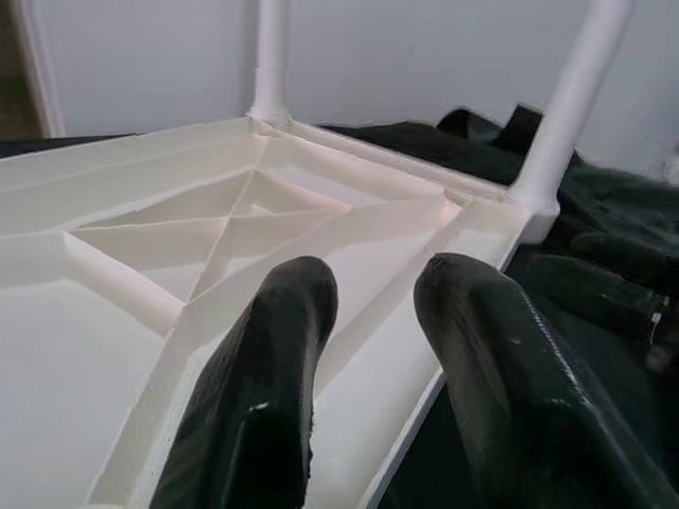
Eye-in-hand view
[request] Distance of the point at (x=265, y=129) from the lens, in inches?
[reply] ~19.6 inches.
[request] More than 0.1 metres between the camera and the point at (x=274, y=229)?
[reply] Yes.
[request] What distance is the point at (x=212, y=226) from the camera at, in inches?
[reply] ~10.6 inches.
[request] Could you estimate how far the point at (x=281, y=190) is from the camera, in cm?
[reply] ~35.8 centimetres.
